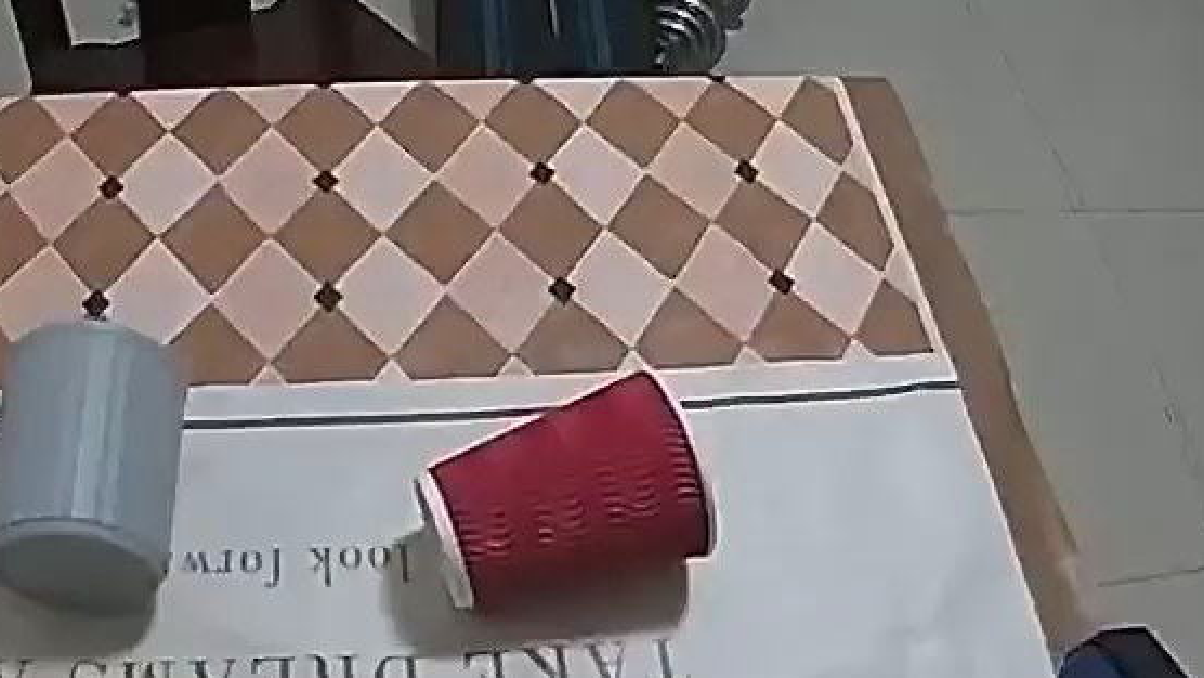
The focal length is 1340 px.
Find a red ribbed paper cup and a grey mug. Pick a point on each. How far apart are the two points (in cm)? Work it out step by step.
Red ribbed paper cup: at (594, 490), depth ≈ 53.5 cm
Grey mug: at (76, 490), depth ≈ 51.2 cm
Gap across the image ≈ 20.8 cm
Depth gap = 53.5 - 51.2 = 2.3 cm
Total distance = sqrt(gap across the image^2 + depth gap^2) = sqrt(20.8^2 + 2.3^2) = 20.9 cm
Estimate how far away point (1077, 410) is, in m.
1.576
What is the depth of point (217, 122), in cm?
76.3
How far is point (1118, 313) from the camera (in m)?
1.702
